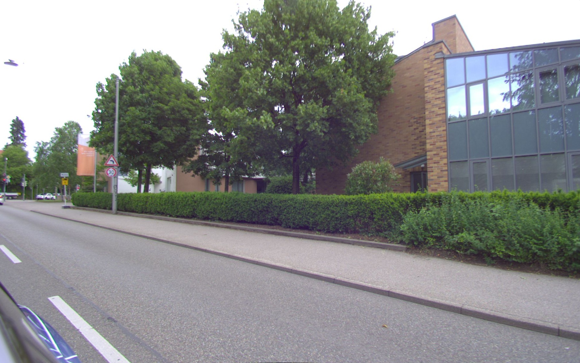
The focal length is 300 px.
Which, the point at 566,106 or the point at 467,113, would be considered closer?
the point at 566,106

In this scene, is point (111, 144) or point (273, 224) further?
point (111, 144)

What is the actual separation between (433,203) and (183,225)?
1046 centimetres

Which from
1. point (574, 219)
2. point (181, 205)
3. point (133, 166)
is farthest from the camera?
point (133, 166)

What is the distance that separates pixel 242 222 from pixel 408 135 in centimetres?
907

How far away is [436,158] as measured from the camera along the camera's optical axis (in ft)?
40.4

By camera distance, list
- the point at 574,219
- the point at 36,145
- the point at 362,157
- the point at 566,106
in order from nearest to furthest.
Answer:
the point at 574,219
the point at 566,106
the point at 362,157
the point at 36,145

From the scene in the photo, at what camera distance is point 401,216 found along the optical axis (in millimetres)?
8459

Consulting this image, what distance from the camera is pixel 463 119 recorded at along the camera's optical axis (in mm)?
11934

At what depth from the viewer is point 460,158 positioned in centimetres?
1184

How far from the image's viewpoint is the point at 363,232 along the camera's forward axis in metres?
8.85

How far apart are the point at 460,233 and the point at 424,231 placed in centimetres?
76

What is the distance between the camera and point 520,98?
10.7m

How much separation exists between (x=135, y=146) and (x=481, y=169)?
68.2ft

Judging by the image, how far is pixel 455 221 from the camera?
713 centimetres

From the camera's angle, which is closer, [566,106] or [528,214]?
[528,214]

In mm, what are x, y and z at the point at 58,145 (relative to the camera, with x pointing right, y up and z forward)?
(-32111, 4757, 42545)

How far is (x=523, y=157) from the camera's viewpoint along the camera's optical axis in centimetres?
1055

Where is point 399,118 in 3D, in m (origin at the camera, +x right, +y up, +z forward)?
(5.80, 3.07, 15.29)

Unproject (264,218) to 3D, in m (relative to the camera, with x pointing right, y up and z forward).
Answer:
(-0.80, -1.42, 11.52)

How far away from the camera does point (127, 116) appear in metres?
20.7

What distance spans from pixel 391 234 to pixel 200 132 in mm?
16233

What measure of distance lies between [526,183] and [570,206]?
14.9 ft
